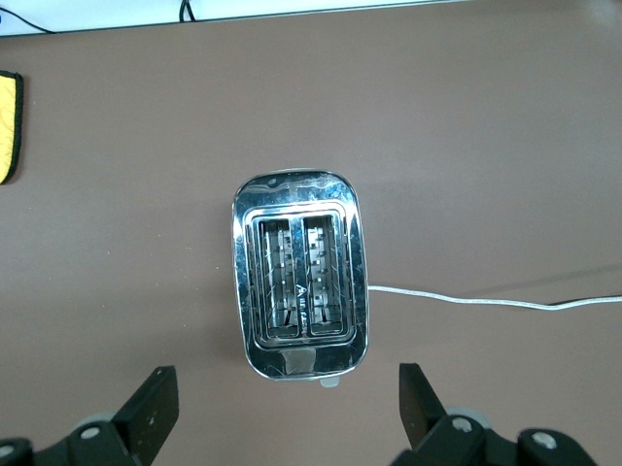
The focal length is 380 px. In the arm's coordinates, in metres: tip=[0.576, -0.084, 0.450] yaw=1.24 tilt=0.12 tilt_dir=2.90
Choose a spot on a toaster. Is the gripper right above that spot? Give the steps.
Toaster: at (299, 282)
Where the gripper would land: (304, 285)
Error right in the picture ≈ -0.006 m
Error up in the picture ≈ 0.004 m
Picture right, in the arm's axes = (cos(yaw), sin(yaw)) = (cos(1.24), sin(1.24)) = (0.325, 0.946)
Picture up, in the arm's axes = (-sin(yaw), cos(yaw)) = (-0.946, 0.325)
Move = error right · picture right + error up · picture up = -0.006 · (0.325, 0.946) + 0.004 · (-0.946, 0.325) = (-0.006, -0.004) m
Goal = tip + move = (0.576, -0.084) + (-0.006, -0.004) = (0.570, -0.088) m
Distance to move = √((-0.006)² + (-0.004)²) = 0.007 m
Lined up (within 0.02 m)? 0.007 < 0.02, so yes
